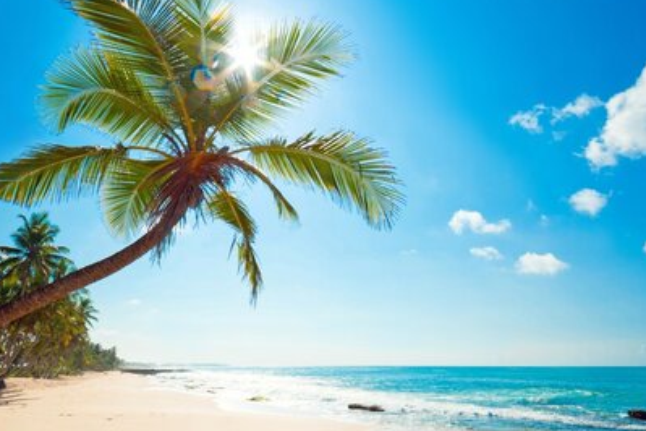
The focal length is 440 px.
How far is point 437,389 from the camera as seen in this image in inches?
1873

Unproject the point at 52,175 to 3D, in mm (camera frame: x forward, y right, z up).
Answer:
(4406, -2766, 400)

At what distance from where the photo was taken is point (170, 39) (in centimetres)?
449

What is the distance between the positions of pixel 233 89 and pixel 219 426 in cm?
1093

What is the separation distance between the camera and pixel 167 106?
471 centimetres

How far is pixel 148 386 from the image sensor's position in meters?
39.1

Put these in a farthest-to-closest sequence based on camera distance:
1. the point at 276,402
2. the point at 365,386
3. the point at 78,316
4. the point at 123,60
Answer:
the point at 365,386 > the point at 78,316 > the point at 276,402 > the point at 123,60

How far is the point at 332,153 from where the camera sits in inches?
185

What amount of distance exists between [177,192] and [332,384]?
5326 centimetres

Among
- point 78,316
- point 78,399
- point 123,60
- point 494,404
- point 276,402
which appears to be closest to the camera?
point 123,60

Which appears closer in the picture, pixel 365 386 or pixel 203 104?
pixel 203 104

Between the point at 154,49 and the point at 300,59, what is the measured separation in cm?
145

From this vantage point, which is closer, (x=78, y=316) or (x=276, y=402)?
(x=276, y=402)

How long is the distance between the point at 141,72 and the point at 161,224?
1.69m

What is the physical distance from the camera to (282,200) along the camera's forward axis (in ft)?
17.6

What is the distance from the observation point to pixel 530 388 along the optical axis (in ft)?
175

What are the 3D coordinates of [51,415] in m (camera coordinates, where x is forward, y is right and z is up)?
(13.07, -8.63, -6.32)

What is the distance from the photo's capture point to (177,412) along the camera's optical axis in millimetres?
15561

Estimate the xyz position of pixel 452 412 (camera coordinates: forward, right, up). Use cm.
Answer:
(2379, 720, -1101)

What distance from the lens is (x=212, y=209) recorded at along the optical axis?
5.58 metres

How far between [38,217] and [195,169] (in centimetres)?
3176

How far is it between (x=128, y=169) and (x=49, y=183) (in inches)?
30.7

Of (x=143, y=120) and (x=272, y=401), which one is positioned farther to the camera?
(x=272, y=401)
